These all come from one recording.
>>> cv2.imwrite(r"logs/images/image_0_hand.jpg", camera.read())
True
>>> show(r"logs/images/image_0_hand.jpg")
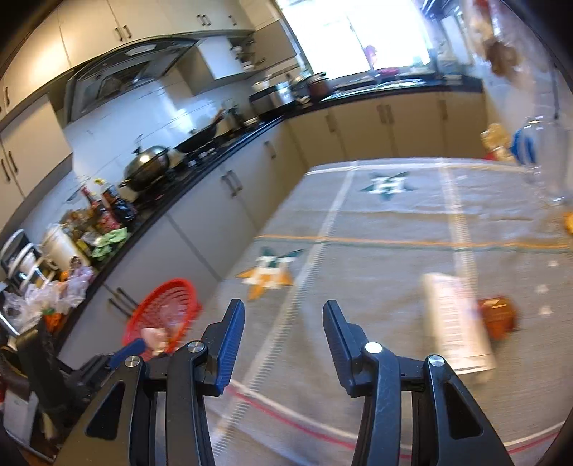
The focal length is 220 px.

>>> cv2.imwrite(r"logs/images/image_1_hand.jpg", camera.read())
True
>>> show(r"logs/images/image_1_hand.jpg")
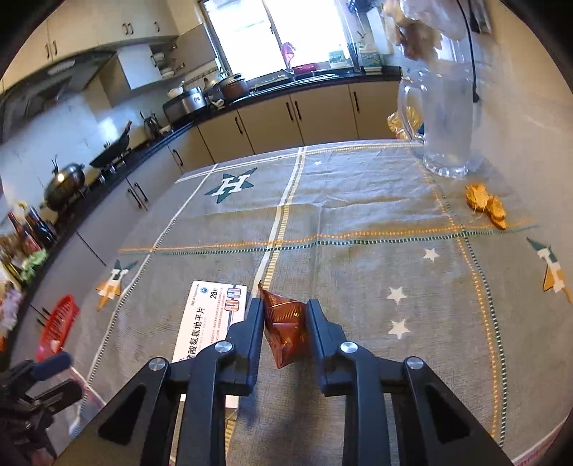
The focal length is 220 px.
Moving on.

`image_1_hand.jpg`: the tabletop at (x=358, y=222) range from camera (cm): 22.9
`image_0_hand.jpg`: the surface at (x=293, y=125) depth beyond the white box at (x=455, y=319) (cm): 132.5
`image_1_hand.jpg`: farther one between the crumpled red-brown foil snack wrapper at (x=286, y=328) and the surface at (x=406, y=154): surface at (x=406, y=154)
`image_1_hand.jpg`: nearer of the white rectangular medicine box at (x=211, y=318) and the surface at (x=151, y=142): white rectangular medicine box at (x=211, y=318)
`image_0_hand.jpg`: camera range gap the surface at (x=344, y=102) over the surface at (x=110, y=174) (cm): 20.8
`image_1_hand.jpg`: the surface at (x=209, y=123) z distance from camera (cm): 135.7
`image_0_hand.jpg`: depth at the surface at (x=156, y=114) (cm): 115.6
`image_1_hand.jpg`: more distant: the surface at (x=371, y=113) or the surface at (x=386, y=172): surface at (x=371, y=113)
